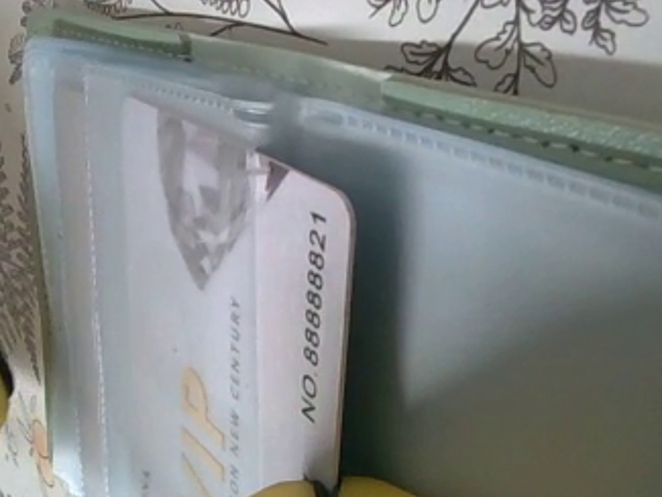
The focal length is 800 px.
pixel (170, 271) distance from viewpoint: 0.117 m
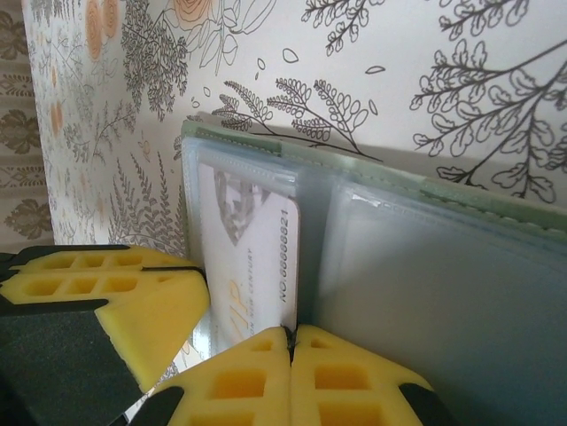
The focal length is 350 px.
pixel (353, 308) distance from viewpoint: 0.083 m
